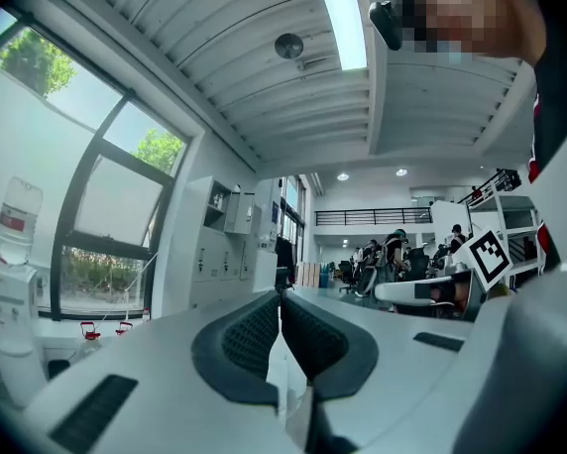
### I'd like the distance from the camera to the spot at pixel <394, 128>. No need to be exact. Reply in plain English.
Around 167 cm.

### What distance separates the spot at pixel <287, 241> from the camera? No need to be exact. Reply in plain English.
411 cm.

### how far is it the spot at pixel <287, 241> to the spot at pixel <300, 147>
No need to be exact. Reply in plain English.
Estimated: 248 cm.

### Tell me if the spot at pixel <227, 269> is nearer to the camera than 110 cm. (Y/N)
N

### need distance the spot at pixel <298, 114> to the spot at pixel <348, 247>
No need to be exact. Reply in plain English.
That's roughly 478 cm.

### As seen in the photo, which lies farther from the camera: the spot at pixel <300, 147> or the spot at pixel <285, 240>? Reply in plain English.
The spot at pixel <285, 240>.

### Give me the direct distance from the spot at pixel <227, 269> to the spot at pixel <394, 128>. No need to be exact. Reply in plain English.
Looks like 292 cm.

